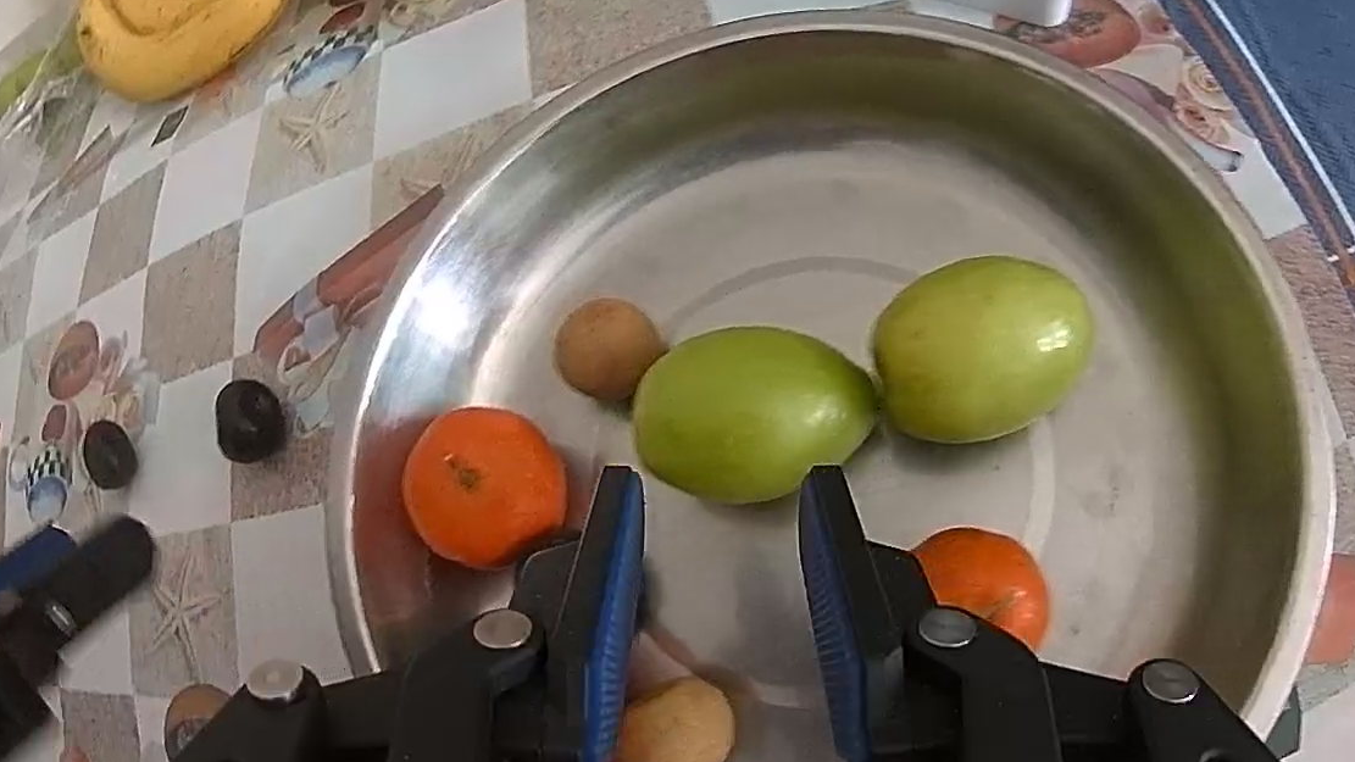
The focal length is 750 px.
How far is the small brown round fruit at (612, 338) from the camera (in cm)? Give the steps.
Real size ≈ 2.5 cm
Edge pixels: (575, 388), (636, 307)
Size in the image = √((636 - 575)² + (388 - 307)²) = 101 px
Depth = focal length · real size / size in the image = 750 · 2.5 / 101 = 18.6 cm
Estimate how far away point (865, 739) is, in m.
0.07
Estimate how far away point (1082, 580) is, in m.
0.15
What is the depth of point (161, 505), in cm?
21.6
